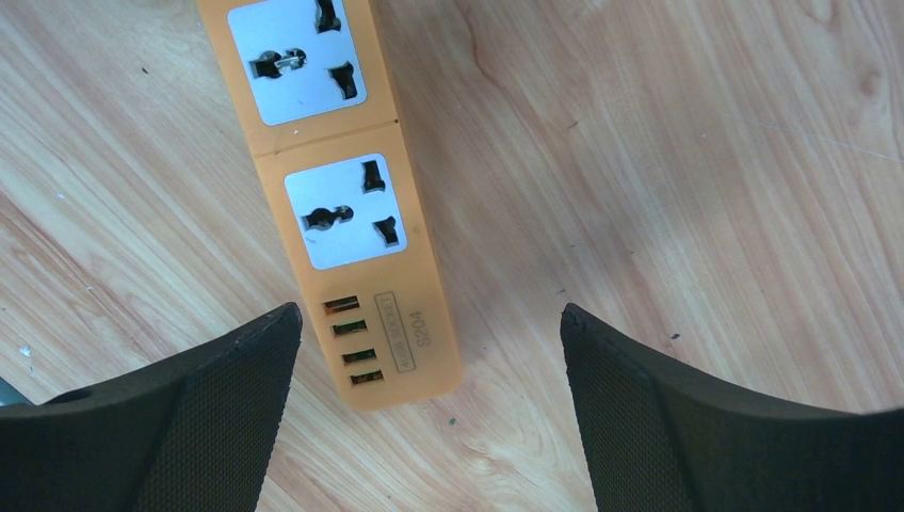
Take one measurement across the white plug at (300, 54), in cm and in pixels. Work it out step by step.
Real span ≈ 3.4 cm
Edge pixels: (245, 70), (352, 41)
Span in the image = √((352 − 245)² + (70 − 41)²) = 111 px
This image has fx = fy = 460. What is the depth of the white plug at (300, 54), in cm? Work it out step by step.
Distance from the camera = focal length × real span ÷ span in the image = 460 × 3.4 ÷ 111 = 14.1 cm
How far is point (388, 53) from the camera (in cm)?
15.0
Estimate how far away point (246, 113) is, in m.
0.142
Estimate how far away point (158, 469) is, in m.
0.076
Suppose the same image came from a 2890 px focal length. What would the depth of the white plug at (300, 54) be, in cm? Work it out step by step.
Distance from the camera = focal length × real span ÷ span in the image = 2890 × 3.4 ÷ 111 = 88.5 cm
